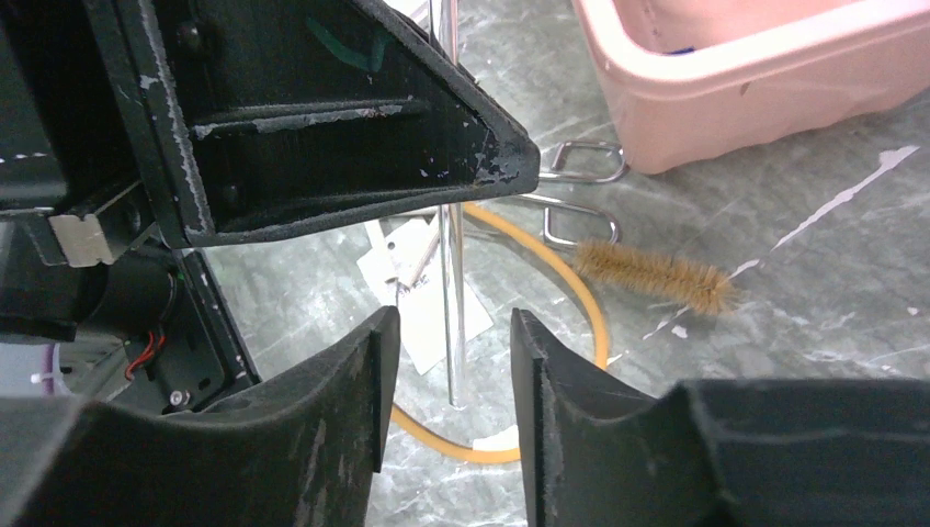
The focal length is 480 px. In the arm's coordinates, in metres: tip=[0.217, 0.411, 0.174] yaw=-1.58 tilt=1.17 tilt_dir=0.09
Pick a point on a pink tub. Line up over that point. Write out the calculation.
Pink tub: pixel (795, 65)
Going straight down, the gripper lands at: (526, 361)
Error right in the picture ≈ 0.119 m
Error up in the picture ≈ 0.093 m
Picture right, in the arm's axes = (cos(yaw), sin(yaw)) = (cos(-1.58), sin(-1.58)) = (-0.009, -1.000)
Picture up, in the arm's axes = (-sin(yaw), cos(yaw)) = (1.000, -0.009)
Move = error right × picture right + error up × picture up = 0.119 × (-0.009, -1.000) + 0.093 × (1.000, -0.009) = (0.092, -0.120) m
Goal = tip + move = (0.217, 0.411) + (0.092, -0.120) = (0.309, 0.291) m
Distance to move = √(0.092² + (-0.120)²) = 0.151 m
Lined up before moving (within 0.02 m)? 0.151 ≥ 0.02, so no
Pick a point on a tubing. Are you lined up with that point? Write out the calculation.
Tubing: pixel (446, 447)
Going straight down, the gripper lands at: (526, 361)
Error right in the picture ≈ -0.052 m
Error up in the picture ≈ -0.051 m
Picture right, in the arm's axes = (cos(yaw), sin(yaw)) = (cos(-1.58), sin(-1.58)) = (-0.009, -1.000)
Picture up, in the arm's axes = (-sin(yaw), cos(yaw)) = (1.000, -0.009)
Move = error right × picture right + error up × picture up = -0.052 × (-0.009, -1.000) + (-0.051) × (1.000, -0.009) = (-0.051, 0.052) m
Goal = tip + move = (0.217, 0.411) + (-0.051, 0.052) = (0.166, 0.463) m
Distance to move = √((-0.051)² + 0.052²) = 0.073 m
Lined up (within 0.02 m)? 0.073 ≥ 0.02, so no
